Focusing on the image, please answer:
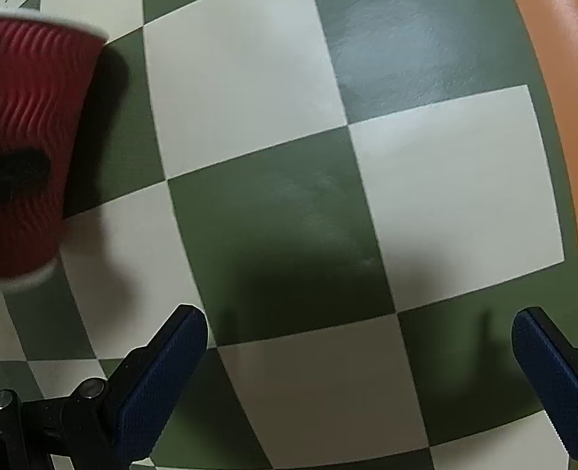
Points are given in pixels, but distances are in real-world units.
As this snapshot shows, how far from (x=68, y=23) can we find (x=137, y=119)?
8.2cm

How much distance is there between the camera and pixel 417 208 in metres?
0.128

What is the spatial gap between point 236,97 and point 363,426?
14.9cm

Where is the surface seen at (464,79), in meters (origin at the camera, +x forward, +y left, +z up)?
(0.117, -0.063, 0.058)

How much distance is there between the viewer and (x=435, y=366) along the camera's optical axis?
137mm

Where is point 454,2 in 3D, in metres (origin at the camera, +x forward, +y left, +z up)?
(0.112, -0.061, 0.091)

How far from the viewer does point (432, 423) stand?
14.1cm

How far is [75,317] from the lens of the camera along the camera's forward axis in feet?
0.564

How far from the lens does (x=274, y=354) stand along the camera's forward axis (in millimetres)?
150

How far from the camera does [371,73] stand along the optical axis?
12.4 centimetres

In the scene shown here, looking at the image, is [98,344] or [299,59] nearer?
[299,59]

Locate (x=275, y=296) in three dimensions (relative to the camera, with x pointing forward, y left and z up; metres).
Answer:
(0.145, 0.006, -0.024)

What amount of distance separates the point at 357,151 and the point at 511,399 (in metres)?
0.129

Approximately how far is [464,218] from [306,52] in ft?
0.284

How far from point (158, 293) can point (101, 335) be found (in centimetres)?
4.9

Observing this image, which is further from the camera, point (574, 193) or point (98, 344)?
point (98, 344)

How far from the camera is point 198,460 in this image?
0.563 feet

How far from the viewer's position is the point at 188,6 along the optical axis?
0.439ft

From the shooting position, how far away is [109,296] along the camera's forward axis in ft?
0.536

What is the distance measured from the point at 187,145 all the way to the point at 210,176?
1.6 cm
